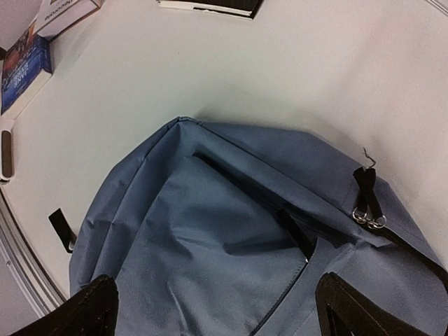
How far ahead of your fingertips is the bag at pixel (232,237), counting only the way the gripper faces? -> Approx. 0.092 m.
Side offset from my fingertips to the bag at pixel (232,237)? -> 0.009 m to the right.
